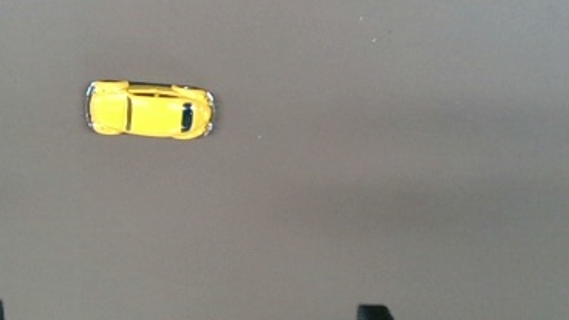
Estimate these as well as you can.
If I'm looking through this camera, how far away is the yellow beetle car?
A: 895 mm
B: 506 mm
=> B: 506 mm
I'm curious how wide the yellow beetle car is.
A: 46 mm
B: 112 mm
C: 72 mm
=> A: 46 mm
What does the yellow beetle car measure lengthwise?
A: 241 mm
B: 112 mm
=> B: 112 mm
